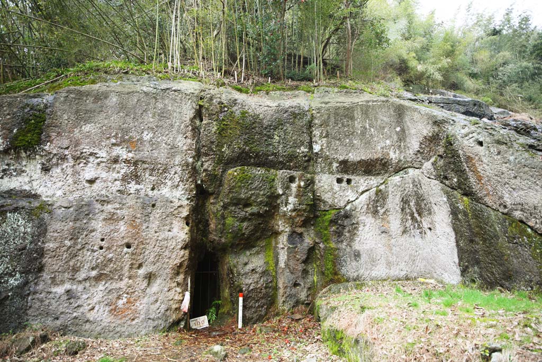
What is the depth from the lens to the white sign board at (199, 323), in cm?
594.1
